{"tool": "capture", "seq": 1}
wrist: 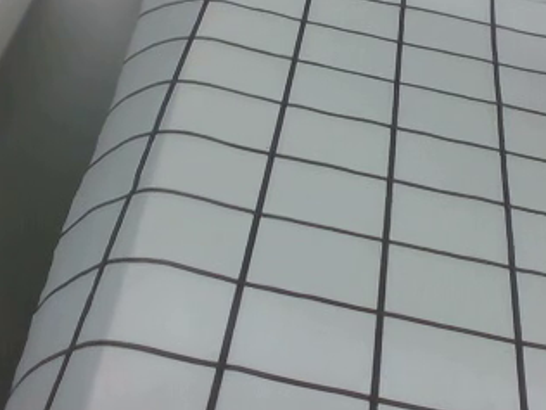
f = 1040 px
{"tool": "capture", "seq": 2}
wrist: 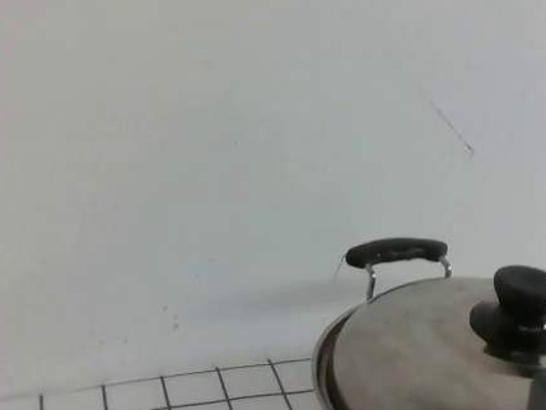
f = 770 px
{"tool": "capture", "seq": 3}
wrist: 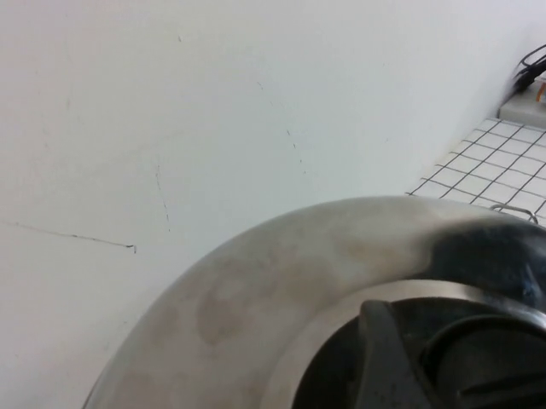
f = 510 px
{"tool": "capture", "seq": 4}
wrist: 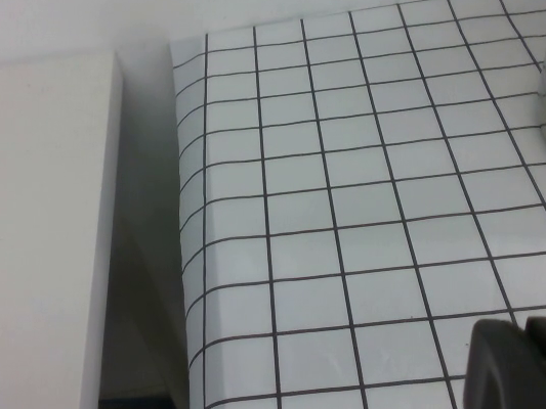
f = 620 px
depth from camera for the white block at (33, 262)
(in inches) 17.7 inches
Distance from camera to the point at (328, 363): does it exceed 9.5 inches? yes
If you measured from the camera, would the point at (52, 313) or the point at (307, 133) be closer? the point at (52, 313)
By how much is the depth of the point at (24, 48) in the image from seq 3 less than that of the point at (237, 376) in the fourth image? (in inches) 2.4 inches
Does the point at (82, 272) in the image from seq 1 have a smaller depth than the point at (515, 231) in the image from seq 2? yes
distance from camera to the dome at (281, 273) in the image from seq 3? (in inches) 7.4 inches
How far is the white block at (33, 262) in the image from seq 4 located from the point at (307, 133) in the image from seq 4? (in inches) 9.1 inches
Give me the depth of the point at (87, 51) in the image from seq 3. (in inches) 13.3 inches
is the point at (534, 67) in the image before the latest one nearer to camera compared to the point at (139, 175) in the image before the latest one no
